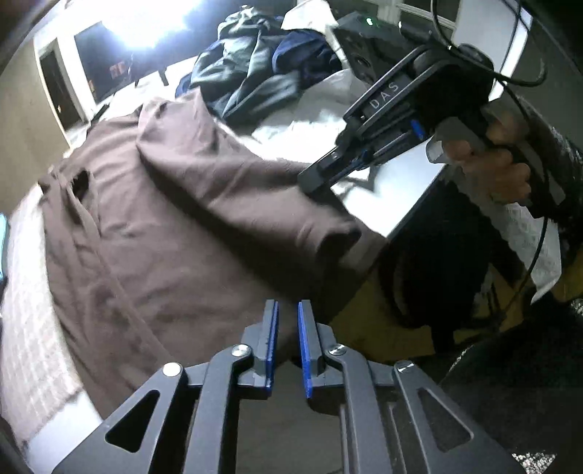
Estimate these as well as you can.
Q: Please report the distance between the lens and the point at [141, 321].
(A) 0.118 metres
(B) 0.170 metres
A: B
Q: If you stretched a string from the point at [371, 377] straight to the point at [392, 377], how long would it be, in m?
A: 0.009 metres.
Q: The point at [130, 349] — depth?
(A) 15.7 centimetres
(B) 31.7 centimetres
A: A
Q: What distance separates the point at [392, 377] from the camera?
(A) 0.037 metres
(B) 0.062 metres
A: B
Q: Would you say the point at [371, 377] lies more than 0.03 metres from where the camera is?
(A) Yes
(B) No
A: A
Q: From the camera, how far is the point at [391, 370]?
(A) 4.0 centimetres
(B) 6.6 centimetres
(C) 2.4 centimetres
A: B
